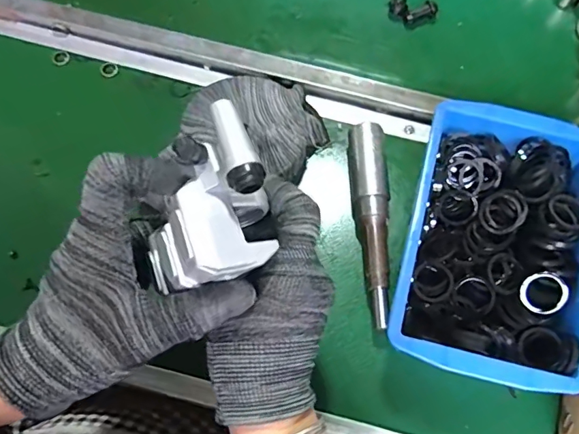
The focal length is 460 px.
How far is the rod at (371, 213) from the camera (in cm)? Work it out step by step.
Opposite edges: (363, 122), (381, 331)
True size ≈ 17.2 cm
Size in the image = sqrt((381 - 363)^2 + (331 - 122)^2) = 210 px
Distance = focal length * true size / size in the image = 460 * 17.2 / 210 = 37.7 cm
